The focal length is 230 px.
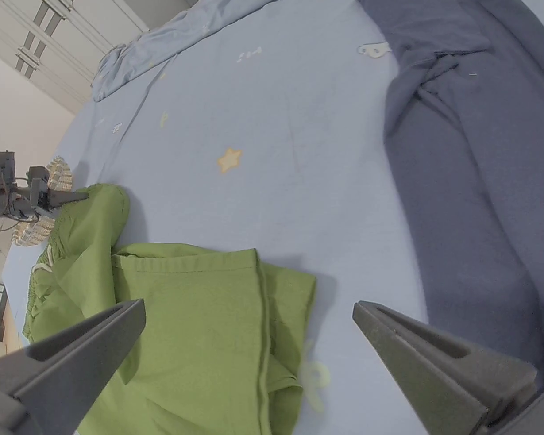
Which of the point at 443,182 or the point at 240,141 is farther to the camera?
the point at 240,141

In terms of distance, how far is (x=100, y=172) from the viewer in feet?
1.359

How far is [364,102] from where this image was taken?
21.3 centimetres

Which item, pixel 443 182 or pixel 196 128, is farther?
pixel 196 128

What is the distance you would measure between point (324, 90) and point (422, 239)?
19.2 cm

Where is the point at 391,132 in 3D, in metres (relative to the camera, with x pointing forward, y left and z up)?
(0.187, -0.110, 0.074)

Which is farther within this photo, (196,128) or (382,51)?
(196,128)

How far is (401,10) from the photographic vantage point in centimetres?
21.3

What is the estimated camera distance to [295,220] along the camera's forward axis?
0.650 feet

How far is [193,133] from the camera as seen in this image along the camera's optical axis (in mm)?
313

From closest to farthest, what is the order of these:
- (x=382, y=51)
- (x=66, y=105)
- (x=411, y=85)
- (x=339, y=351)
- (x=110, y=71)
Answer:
(x=339, y=351), (x=411, y=85), (x=382, y=51), (x=110, y=71), (x=66, y=105)

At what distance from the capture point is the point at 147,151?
0.354 m

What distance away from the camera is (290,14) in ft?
1.164

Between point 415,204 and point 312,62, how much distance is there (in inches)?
9.16

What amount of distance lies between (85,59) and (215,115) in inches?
66.97

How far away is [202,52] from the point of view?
1.464ft

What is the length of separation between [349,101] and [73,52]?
1.922 meters

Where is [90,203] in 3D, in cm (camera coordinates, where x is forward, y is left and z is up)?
(30.0, 29.0, 1.7)

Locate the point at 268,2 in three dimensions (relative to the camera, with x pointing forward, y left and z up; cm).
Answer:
(42.6, -0.7, 52.8)

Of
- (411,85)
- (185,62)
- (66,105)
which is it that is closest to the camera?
(411,85)

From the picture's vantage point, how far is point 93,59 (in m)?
1.069

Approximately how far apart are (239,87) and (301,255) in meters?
0.270

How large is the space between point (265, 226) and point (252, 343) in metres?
0.100
